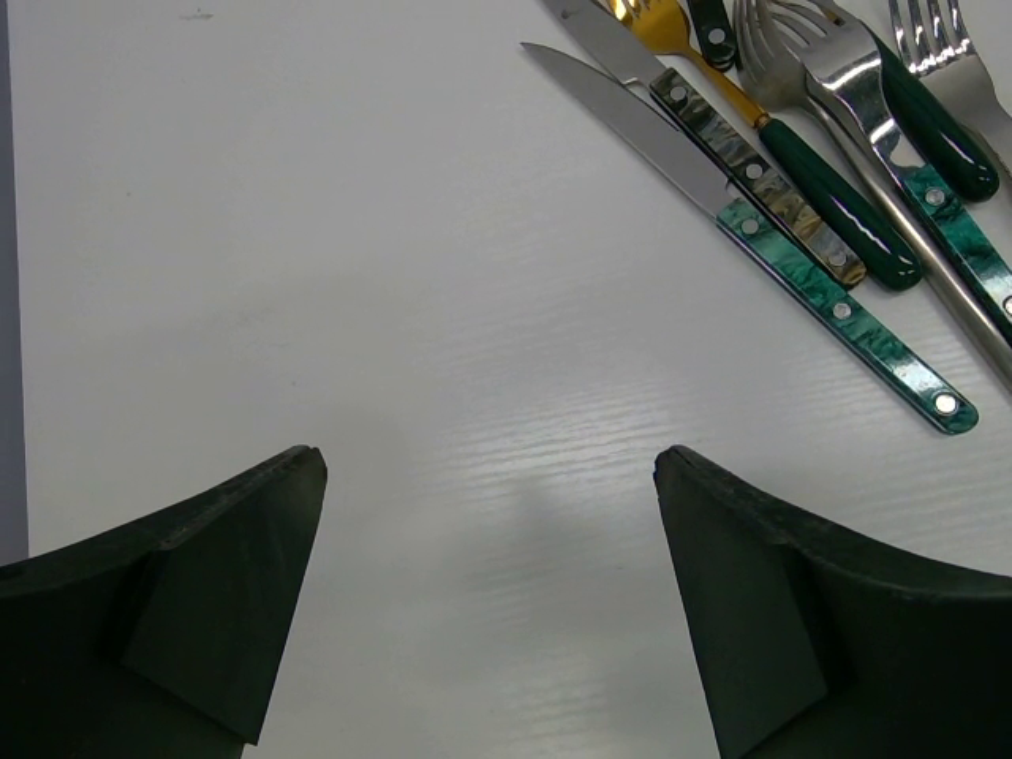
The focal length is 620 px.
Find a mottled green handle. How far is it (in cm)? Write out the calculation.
Pixel: (827, 301)
Opposite edges: (726, 209), (968, 429)
Span in pixels = √((968 − 726)² + (429 − 209)²) = 327 px
Physical span ≈ 11.4 cm
Distance from the camera = focal length × physical span / span in pixels = 620 × 11.4 / 327 = 21.6 cm
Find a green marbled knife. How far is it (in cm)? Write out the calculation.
Pixel: (672, 154)
Opposite edges: (560, 52), (970, 429)
Span in pixels = √((970 − 560)² + (429 − 52)²) = 557 px
Physical span ≈ 21.8 cm
Distance from the camera = focal length × physical span / span in pixels = 620 × 21.8 / 557 = 24.3 cm
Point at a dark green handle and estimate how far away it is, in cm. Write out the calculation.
Pixel: (856, 220)
Opposite edges: (768, 120), (912, 285)
Span in pixels = √((912 − 768)² + (285 − 120)²) = 219 px
Physical span ≈ 8.1 cm
Distance from the camera = focal length × physical span / span in pixels = 620 × 8.1 / 219 = 22.9 cm
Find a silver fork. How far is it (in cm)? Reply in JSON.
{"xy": [936, 48], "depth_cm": 22.7}
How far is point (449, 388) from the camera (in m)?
0.262
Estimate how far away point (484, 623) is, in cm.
24.4
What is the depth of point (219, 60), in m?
0.318
